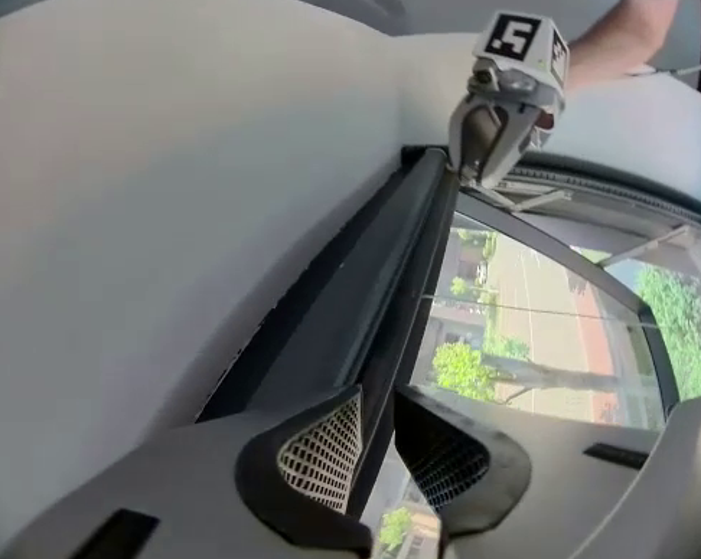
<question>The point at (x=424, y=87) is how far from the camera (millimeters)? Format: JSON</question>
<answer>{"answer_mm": 357}</answer>
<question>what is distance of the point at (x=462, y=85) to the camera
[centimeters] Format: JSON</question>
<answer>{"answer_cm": 32.7}</answer>
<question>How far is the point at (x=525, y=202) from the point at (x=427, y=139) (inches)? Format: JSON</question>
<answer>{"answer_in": 10.9}</answer>
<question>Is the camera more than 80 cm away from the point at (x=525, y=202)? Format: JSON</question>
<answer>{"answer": false}</answer>
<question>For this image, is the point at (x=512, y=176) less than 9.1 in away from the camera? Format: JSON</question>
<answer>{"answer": false}</answer>
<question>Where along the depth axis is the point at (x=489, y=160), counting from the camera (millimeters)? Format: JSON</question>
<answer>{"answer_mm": 175}</answer>
